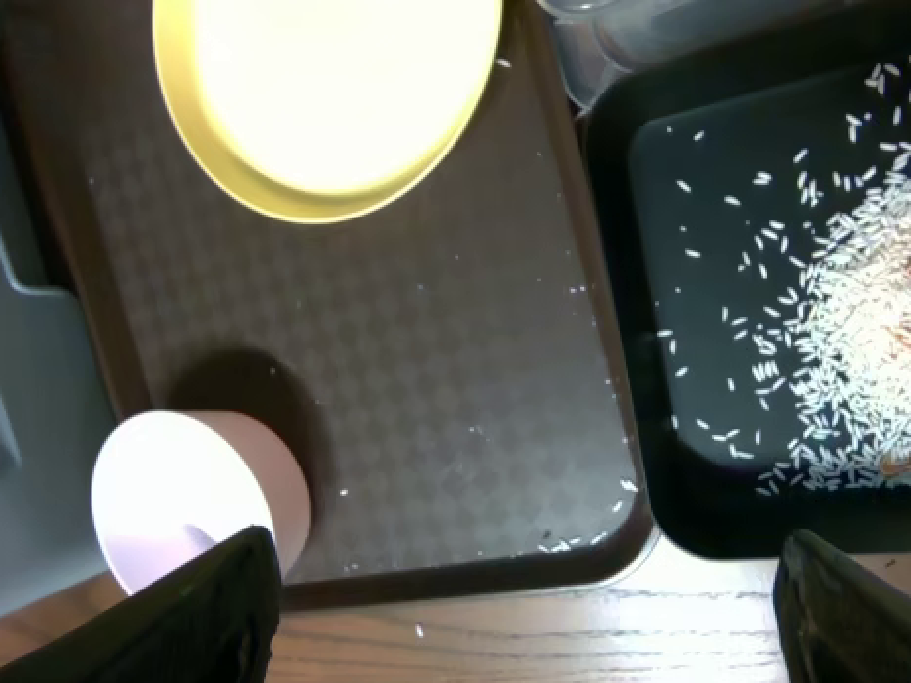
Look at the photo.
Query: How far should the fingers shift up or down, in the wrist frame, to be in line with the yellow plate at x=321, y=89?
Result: up by 5.8cm
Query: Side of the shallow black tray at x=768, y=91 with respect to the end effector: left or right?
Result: right
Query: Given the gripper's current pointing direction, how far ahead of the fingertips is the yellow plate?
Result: 26.3cm
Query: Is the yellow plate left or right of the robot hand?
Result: left
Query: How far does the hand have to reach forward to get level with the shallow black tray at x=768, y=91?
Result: 19.9cm
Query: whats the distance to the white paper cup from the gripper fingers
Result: 32.3cm
